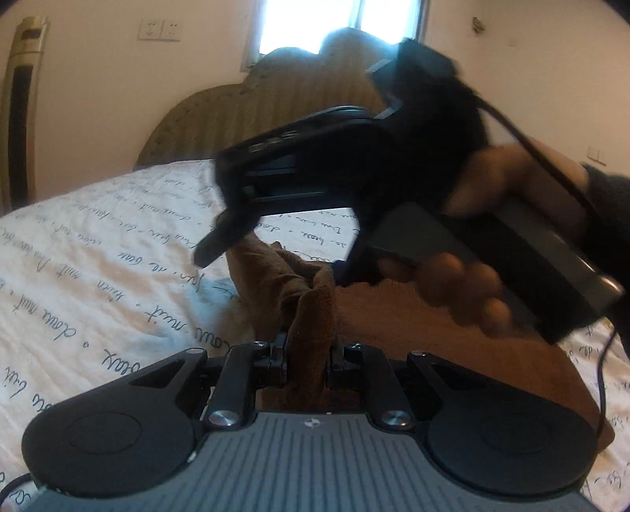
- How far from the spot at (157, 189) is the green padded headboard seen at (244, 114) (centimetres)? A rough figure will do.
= 74
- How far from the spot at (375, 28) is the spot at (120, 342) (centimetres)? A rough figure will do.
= 182
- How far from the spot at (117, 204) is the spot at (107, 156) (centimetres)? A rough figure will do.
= 67
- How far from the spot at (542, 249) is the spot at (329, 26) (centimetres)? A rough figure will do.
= 154
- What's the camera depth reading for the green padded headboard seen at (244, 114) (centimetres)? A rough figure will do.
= 105
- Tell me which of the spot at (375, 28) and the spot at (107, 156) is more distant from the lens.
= spot at (375, 28)
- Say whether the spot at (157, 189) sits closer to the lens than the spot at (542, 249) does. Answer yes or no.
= No
